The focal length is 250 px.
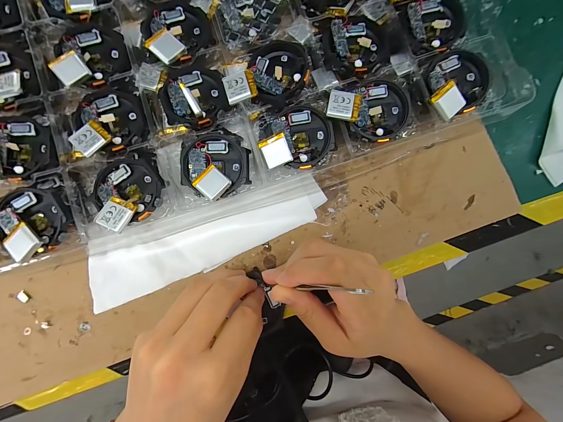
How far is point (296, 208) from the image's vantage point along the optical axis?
223 mm

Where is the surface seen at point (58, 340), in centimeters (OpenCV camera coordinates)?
(-18.7, 10.9, 21.1)

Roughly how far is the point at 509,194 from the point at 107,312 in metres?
0.369

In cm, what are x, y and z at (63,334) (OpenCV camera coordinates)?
(-18.4, 10.4, 21.2)

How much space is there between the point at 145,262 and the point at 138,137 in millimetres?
104

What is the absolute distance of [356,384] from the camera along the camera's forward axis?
308mm

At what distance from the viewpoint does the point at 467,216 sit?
22.6 cm

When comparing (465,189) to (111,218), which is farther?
(465,189)

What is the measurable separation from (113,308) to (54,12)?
244 millimetres

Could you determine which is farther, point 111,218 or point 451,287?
point 451,287

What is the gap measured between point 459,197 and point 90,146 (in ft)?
1.014

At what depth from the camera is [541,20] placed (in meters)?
0.246

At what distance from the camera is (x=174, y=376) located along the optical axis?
4.96 inches

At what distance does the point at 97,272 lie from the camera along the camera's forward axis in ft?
0.705

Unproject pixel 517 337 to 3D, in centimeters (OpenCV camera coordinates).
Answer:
(90.6, 48.7, 96.6)

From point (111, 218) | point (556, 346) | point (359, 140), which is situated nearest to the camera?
point (111, 218)

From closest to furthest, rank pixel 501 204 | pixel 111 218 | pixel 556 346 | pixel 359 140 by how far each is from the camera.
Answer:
1. pixel 111 218
2. pixel 359 140
3. pixel 501 204
4. pixel 556 346

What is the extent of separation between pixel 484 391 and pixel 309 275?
239 mm

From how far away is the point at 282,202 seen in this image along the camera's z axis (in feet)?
0.731

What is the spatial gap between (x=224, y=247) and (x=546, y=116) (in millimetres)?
327

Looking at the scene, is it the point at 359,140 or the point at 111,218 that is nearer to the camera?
the point at 111,218

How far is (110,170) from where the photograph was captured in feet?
0.644

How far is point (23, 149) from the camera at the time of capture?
0.200 meters
